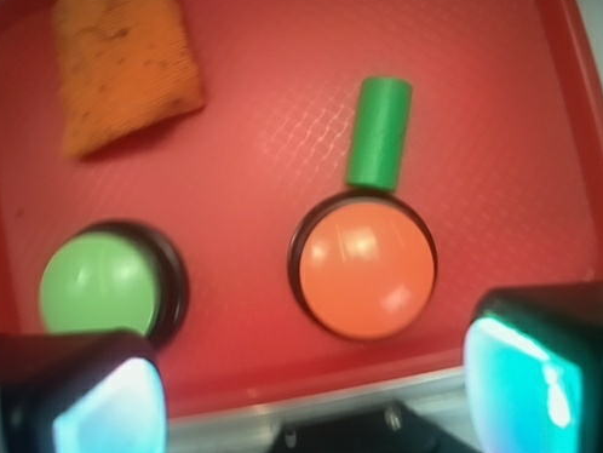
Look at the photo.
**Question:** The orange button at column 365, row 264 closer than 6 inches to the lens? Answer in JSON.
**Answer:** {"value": false}

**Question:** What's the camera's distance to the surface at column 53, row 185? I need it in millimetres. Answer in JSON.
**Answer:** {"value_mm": 259}

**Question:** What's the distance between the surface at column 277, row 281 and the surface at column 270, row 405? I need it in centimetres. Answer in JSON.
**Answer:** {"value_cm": 7.5}

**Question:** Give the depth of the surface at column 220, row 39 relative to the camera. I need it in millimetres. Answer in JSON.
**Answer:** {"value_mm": 253}

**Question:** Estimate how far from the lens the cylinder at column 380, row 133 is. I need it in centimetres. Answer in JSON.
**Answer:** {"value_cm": 21.8}

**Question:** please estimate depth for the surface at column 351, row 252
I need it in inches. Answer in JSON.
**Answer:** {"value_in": 8.5}

